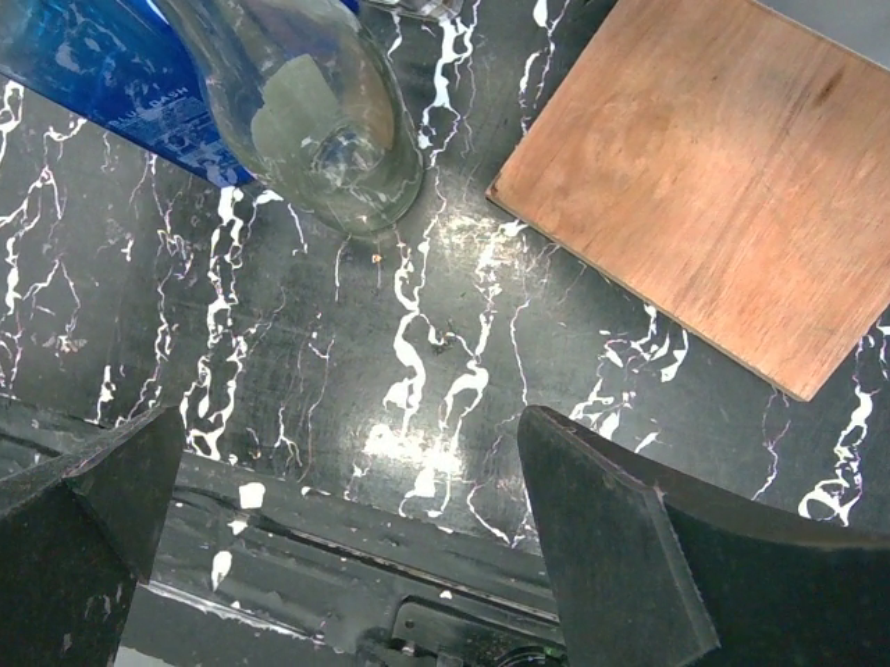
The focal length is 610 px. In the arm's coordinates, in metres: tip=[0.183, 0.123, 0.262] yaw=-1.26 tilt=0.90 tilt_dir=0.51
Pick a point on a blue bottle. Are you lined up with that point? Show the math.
Blue bottle: pixel (99, 59)
Spot straight below the gripper: (439, 371)
Offset right in the picture ≈ -0.117 m
Offset up in the picture ≈ 0.132 m
Picture right, in the arm's axes = (cos(yaw), sin(yaw)) = (cos(-1.26), sin(-1.26)) = (0.306, -0.952)
Picture up, in the arm's axes = (-sin(yaw), cos(yaw)) = (0.952, 0.306)
Move = offset right × picture right + offset up × picture up = -0.117 × (0.306, -0.952) + 0.132 × (0.952, 0.306) = (0.090, 0.152) m
Target = tip + move = (0.183, 0.123) + (0.090, 0.152) = (0.273, 0.275) m
Distance to move = √(0.090² + 0.152²) = 0.177 m
Lined up (within 0.02 m)? 0.177 ≥ 0.02, so no
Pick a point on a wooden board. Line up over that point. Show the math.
Wooden board: pixel (726, 166)
Spot straight below the gripper: (439, 371)
Offset right in the picture ≈ 0.167 m
Offset up in the picture ≈ 0.121 m
Picture right, in the arm's axes = (cos(yaw), sin(yaw)) = (cos(-1.26), sin(-1.26)) = (0.306, -0.952)
Picture up, in the arm's axes = (-sin(yaw), cos(yaw)) = (0.952, 0.306)
Move = offset right × picture right + offset up × picture up = 0.167 × (0.306, -0.952) + 0.121 × (0.952, 0.306) = (0.166, -0.122) m
Target = tip + move = (0.183, 0.123) + (0.166, -0.122) = (0.349, 0.001) m
Distance to move = √(0.166² + (-0.122)²) = 0.206 m
Lined up to begin with (within 0.02 m)? 0.206 ≥ 0.02, so no
